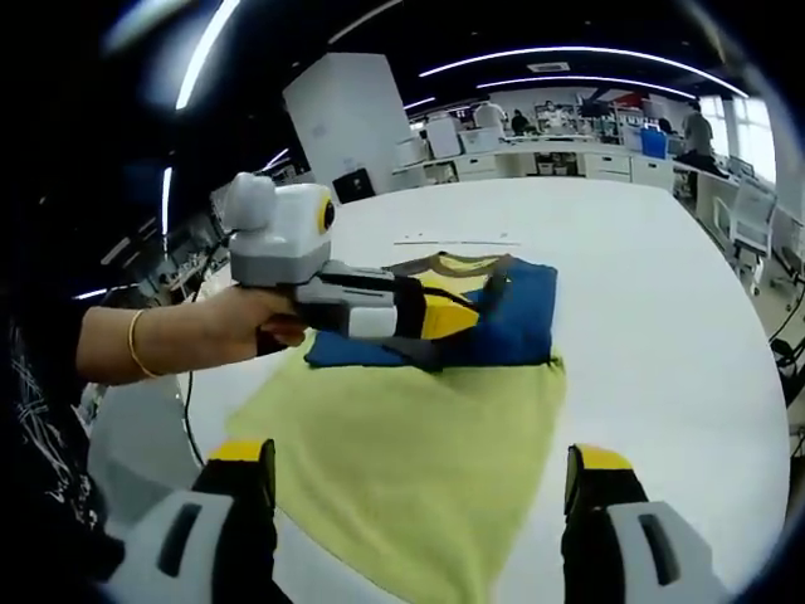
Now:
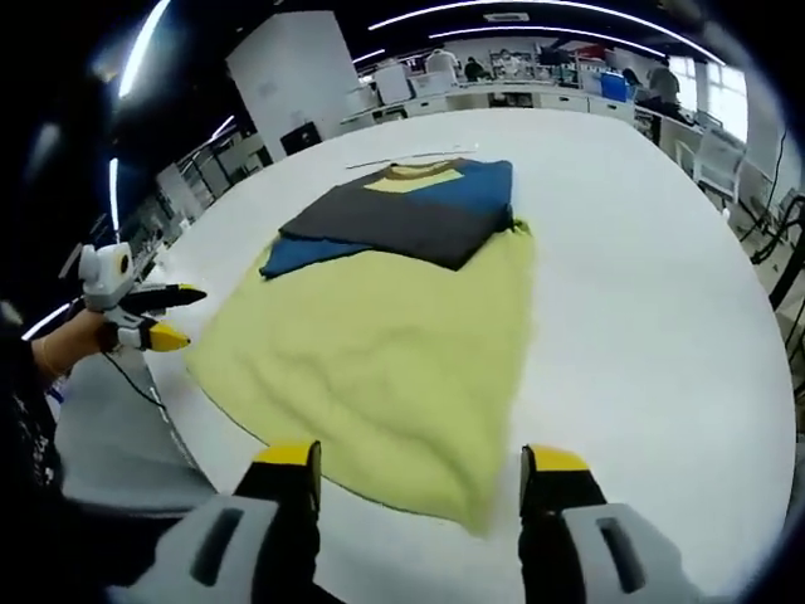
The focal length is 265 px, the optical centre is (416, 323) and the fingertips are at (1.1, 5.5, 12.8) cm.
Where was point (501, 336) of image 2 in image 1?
[515, 480]
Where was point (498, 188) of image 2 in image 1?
[542, 305]
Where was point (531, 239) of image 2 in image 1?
[563, 377]
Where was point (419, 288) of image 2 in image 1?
[450, 420]
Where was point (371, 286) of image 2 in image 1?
[407, 408]
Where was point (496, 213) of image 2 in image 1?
[535, 341]
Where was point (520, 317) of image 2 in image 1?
[536, 463]
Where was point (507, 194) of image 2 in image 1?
[549, 315]
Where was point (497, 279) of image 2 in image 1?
[524, 419]
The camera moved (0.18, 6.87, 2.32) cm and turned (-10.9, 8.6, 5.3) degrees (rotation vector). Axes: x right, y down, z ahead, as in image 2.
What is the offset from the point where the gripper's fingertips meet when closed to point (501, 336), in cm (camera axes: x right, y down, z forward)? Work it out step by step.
Same point in image 1: (515, 480)
Lens distortion: too large to triangulate
Estimated depth ≈ 16.2 cm
Right of the camera ≈ 5.4 cm
Down from the camera ≈ 0.8 cm
Offset = (right, down, depth) - fingertips = (5.4, 0.8, 16.2) - (1.1, 5.5, 12.8) = (4.3, -4.7, 3.4) cm
Would the fingertips close on that exact spot? no
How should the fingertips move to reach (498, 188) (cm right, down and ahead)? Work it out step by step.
Same point in image 1: (542, 305)
Lens distortion: too large to triangulate
Estimated depth ≈ 26.8 cm
Right of the camera ≈ 9.5 cm
Down from the camera ≈ -15.7 cm
Offset = (right, down, depth) - fingertips = (9.5, -15.7, 26.8) - (1.1, 5.5, 12.8) = (8.4, -21.2, 14.0) cm
Would the fingertips close on that exact spot? no
